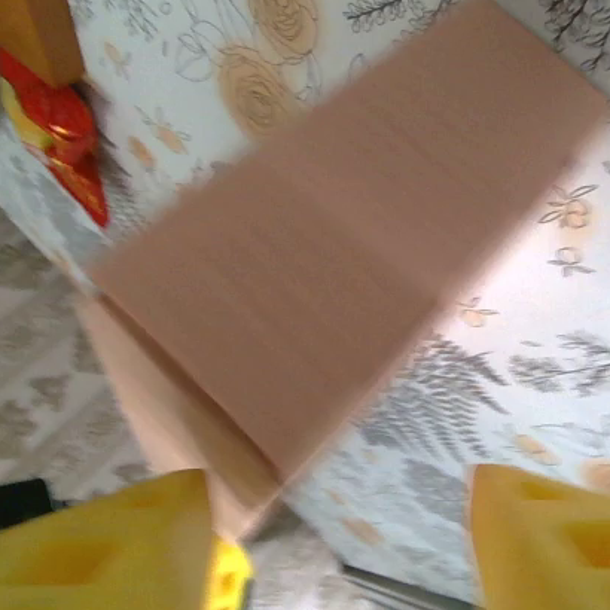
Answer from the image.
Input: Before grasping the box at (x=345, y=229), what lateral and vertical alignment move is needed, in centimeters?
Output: right by 0.1 / up by 3.7
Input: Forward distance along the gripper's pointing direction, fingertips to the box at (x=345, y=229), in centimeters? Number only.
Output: 2.1
